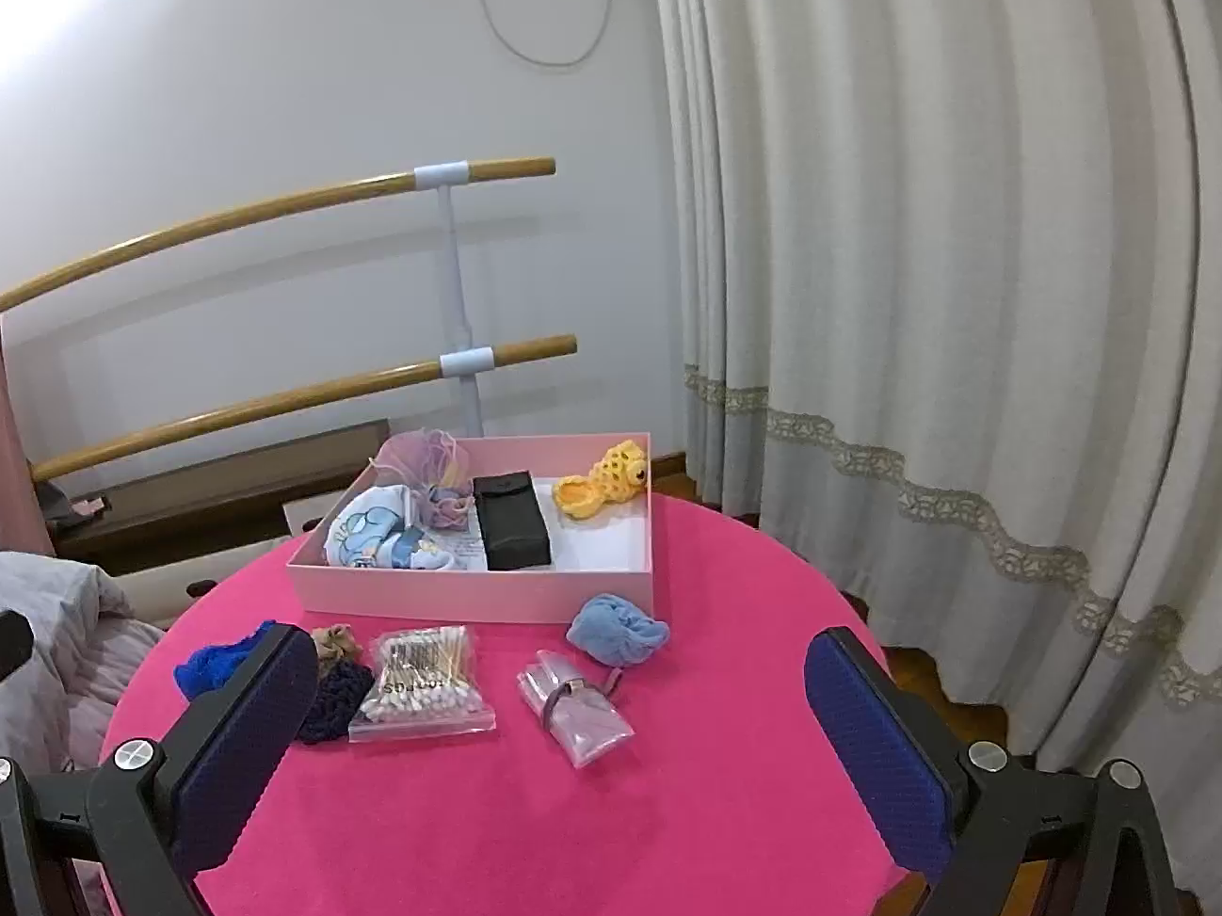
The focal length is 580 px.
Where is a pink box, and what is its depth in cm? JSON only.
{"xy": [530, 596], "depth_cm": 39.1}
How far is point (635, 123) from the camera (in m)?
1.528
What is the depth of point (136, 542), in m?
1.207
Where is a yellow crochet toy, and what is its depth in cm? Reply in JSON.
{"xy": [619, 476], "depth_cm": 52.5}
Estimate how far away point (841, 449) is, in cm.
119.3
